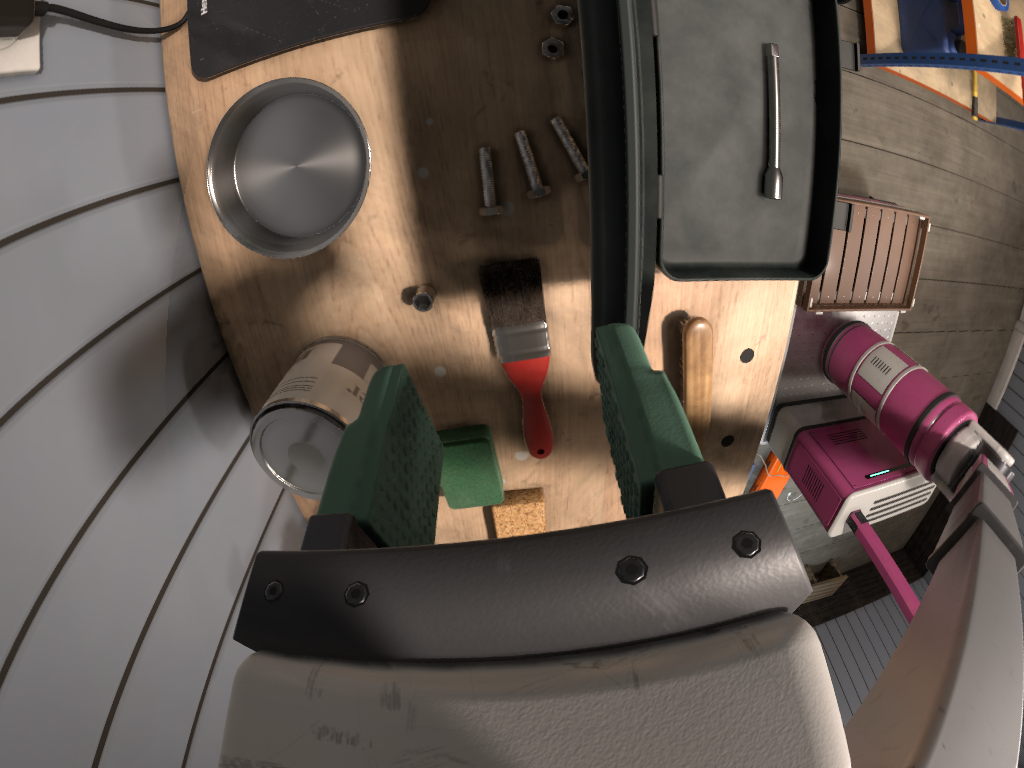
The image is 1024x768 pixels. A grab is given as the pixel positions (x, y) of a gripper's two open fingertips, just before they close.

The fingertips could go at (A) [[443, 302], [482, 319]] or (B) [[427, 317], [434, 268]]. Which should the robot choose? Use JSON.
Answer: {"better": "B", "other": "misses"}

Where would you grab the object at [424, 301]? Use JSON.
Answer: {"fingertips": [[406, 284], [446, 301]]}

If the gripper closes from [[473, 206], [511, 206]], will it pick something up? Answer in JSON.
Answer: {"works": true}

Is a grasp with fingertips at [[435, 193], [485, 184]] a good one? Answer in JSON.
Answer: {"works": false, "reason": "finger_hits_object"}

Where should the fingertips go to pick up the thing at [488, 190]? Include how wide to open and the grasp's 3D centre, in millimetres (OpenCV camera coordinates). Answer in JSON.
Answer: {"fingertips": [[467, 182], [508, 180]], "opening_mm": 33, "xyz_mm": [-20, -167, 336]}

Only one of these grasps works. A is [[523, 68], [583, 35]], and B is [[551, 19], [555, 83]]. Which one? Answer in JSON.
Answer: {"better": "A", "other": "blocked"}

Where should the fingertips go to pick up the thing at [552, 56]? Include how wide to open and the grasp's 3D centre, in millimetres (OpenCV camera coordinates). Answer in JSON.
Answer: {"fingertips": [[532, 53], [571, 46]], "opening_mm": 32, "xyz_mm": [32, -266, 280]}

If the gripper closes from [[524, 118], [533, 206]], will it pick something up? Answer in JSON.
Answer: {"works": true}

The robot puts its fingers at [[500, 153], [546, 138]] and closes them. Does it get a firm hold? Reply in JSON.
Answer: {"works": true}

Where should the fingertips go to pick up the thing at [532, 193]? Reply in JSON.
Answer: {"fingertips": [[510, 166], [548, 158]]}

